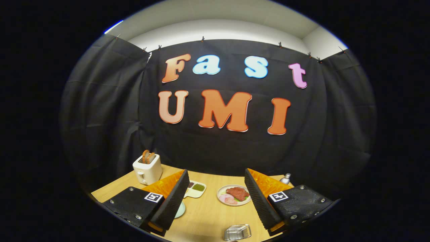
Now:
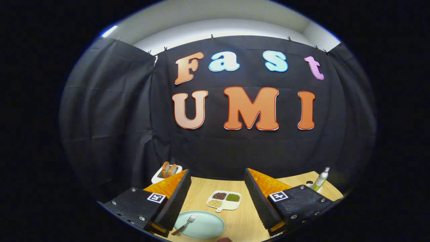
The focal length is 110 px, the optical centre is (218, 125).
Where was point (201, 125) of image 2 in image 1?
[180, 121]
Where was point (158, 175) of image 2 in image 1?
[139, 161]
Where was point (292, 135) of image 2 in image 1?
[261, 139]
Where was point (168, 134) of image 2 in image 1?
[152, 127]
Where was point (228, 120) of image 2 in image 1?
[202, 119]
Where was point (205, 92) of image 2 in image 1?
[186, 92]
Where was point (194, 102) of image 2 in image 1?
[176, 100]
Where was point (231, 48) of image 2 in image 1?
[216, 52]
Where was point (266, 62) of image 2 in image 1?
[246, 67]
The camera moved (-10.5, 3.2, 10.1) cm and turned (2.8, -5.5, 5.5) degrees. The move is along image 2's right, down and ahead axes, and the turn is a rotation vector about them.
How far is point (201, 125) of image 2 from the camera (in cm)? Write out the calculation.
In image 1: (180, 121)
Lens distortion: small
With the camera's turn undone = (180, 121) rotated by (-2.8, 5.5, -5.5) degrees = (192, 129)
Parallax in x = 192 − 201 = -9 px, too small to triangulate
Estimated depth ≈ 78.9 cm
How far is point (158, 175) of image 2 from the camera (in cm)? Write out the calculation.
In image 1: (139, 161)
Lens distortion: too large to triangulate
Estimated depth ≈ 40.6 cm
